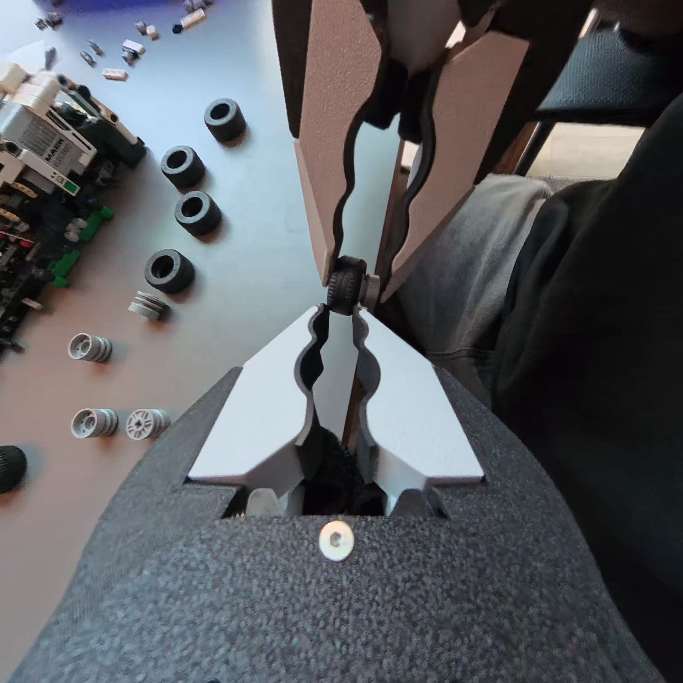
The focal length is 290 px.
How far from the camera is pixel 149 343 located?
0.199m

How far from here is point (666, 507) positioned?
5.22 inches

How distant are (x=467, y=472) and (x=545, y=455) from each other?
0.593 feet

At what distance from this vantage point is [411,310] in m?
0.345

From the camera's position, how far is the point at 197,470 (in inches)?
2.55

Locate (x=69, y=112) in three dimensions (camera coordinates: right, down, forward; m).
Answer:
(-0.199, -0.167, 0.209)

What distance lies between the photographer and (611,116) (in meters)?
0.244

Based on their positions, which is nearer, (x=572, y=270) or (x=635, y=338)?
(x=635, y=338)

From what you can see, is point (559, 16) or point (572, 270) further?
point (572, 270)

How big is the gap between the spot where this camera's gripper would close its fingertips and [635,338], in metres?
0.159

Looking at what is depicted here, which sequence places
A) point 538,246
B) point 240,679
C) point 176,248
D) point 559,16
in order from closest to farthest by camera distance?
1. point 240,679
2. point 559,16
3. point 176,248
4. point 538,246

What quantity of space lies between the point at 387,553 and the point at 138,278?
0.245 metres

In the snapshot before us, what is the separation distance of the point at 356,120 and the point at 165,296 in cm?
17.4

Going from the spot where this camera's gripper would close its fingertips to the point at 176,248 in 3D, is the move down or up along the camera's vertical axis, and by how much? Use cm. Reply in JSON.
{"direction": "up", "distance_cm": 5.6}

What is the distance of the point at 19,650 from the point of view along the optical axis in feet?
0.525

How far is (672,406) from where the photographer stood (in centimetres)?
13.6

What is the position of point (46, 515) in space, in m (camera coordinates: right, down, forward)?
(-0.184, 0.108, 0.178)

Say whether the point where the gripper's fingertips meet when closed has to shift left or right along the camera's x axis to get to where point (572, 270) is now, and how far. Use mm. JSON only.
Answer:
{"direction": "right", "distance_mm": 155}

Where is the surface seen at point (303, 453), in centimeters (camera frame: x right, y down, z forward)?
(-0.9, 2.8, 7.1)

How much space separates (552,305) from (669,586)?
0.507 feet

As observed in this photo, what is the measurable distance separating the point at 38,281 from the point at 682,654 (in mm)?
442

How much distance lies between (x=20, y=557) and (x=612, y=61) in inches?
22.18

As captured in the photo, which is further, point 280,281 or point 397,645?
point 280,281

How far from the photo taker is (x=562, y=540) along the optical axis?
0.176ft

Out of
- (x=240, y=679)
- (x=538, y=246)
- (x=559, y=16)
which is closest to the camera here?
(x=240, y=679)

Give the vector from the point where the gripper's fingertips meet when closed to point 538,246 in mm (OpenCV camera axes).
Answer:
(199, -82, 137)

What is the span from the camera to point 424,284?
342 mm
